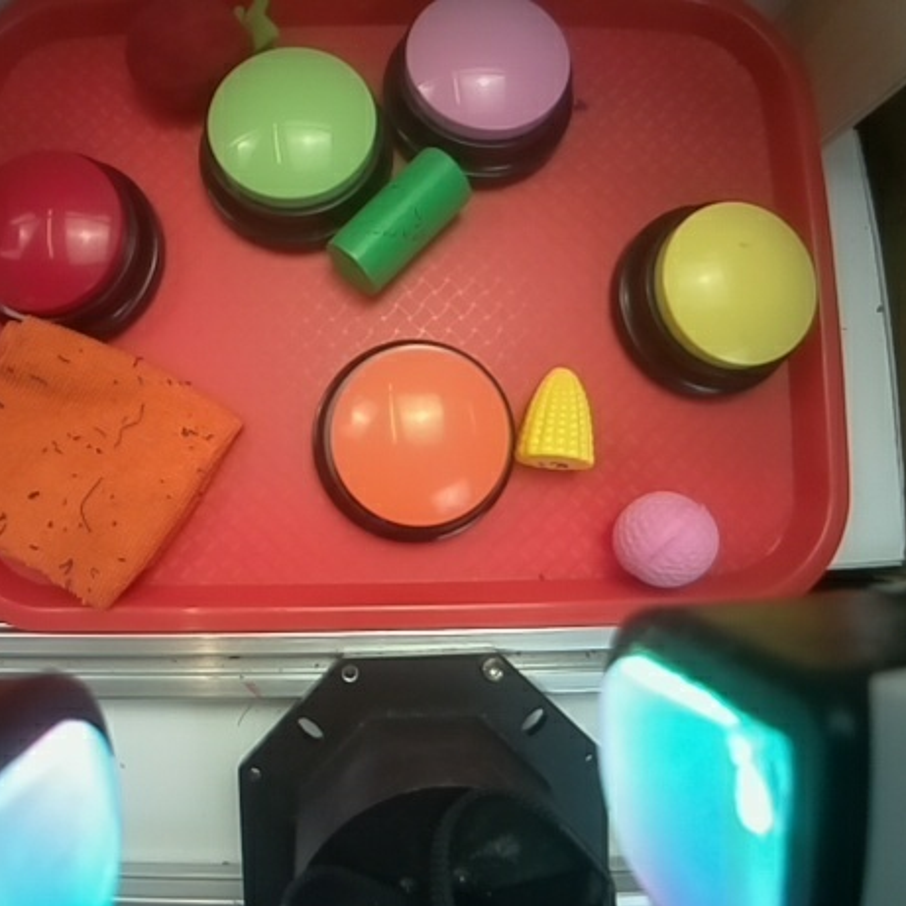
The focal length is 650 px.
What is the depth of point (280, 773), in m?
0.273
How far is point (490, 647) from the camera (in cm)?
28.4
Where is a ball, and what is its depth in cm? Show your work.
Position in the image: (669, 541)
Edges: (612, 540), (720, 540)
Size in the image = 720 − 612 = 108 px
True size ≈ 4.3 cm
Depth = focal length × true size / size in the image = 650 × 4.3 / 108 = 25.9 cm
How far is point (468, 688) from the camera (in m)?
0.274
